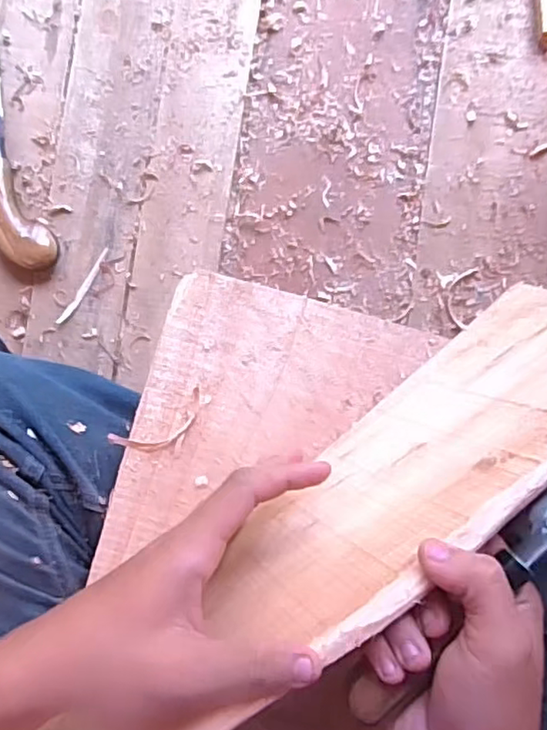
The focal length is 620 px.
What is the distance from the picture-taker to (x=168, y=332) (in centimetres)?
39.8

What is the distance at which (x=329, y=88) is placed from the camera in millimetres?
648

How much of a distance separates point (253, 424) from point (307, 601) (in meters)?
0.13

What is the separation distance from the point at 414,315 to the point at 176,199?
0.26 m

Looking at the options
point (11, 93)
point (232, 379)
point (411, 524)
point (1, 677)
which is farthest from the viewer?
point (11, 93)

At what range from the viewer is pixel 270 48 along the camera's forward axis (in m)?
0.65

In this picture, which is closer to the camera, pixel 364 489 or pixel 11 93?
pixel 364 489

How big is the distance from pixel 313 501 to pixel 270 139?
41.4 cm

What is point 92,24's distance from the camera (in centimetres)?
63.0

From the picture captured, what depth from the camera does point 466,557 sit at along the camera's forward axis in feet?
0.85

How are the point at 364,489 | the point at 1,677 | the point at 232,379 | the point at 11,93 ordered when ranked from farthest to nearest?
the point at 11,93 > the point at 232,379 > the point at 364,489 > the point at 1,677

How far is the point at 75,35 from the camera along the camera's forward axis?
24.77 inches

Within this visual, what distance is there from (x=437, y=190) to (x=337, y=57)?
0.17m

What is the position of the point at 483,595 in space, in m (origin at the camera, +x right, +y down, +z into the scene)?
(0.081, 0.091, 0.250)

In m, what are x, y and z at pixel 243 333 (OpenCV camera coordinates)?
(-0.021, -0.020, 0.408)

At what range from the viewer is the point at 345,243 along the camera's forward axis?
2.048 ft

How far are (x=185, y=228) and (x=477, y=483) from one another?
40.4cm

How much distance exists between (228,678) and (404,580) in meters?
0.09

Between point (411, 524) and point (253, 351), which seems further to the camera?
point (253, 351)

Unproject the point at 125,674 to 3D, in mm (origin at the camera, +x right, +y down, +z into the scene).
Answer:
(-60, 126, 236)

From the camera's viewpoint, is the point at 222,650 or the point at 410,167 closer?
the point at 222,650

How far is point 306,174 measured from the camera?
2.072 feet

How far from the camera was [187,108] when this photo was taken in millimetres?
630
